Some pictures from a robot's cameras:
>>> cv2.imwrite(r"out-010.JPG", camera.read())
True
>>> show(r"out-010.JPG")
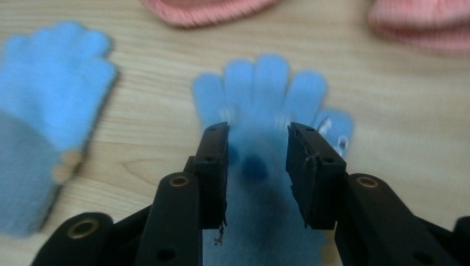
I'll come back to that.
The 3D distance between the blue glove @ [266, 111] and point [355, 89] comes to 6.1 cm.
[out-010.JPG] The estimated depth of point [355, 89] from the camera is 14.1 cm.
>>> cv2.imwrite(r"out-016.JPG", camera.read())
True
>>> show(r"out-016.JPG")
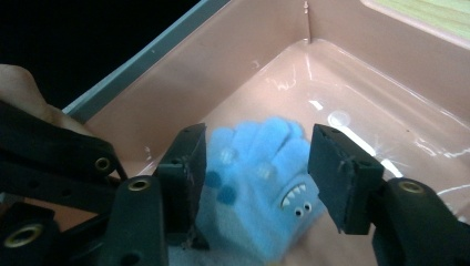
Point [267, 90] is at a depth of 21.6 cm.
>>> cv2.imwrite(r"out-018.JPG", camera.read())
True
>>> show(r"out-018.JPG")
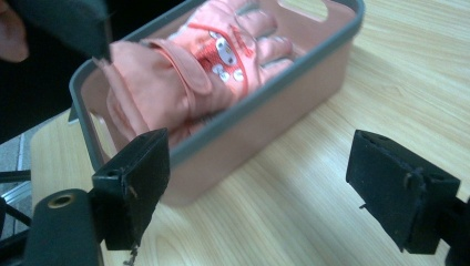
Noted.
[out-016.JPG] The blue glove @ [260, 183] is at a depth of 16.0 cm.
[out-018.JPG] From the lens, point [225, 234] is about 21.5 cm away.
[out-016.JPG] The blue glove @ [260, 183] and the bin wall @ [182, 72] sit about 10.1 cm from each other.
